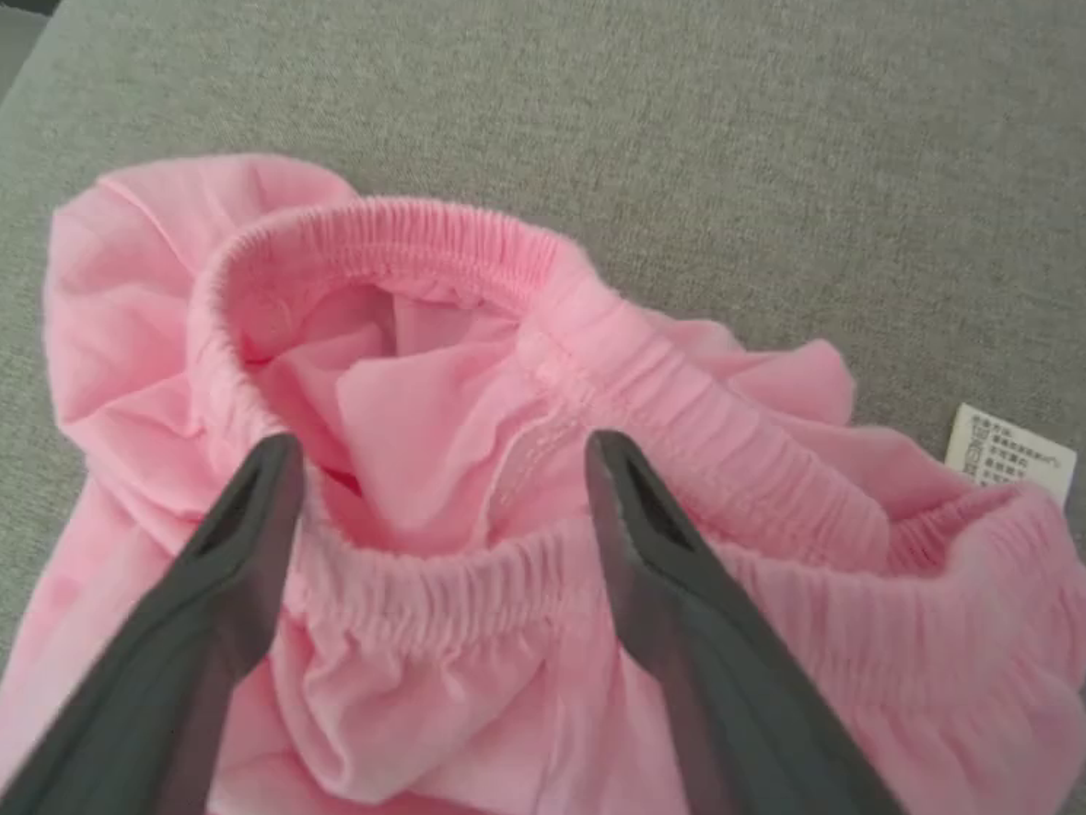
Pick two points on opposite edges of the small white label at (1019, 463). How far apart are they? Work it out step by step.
Real size ~ 2.9 cm
Edges: (950, 434), (1070, 485)
Size in pixels = sqrt((1070 - 950)**2 + (485 - 434)**2) = 130 px
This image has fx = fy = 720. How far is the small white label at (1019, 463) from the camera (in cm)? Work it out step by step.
Depth = focal length * real size / size in pixels = 720 * 2.9 / 130 = 16.1 cm
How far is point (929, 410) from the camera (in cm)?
17.1
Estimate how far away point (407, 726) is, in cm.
11.2
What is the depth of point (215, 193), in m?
0.170
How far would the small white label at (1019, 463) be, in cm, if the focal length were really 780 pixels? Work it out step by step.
Depth = focal length * real size / size in pixels = 780 * 2.9 / 130 = 17.4 cm
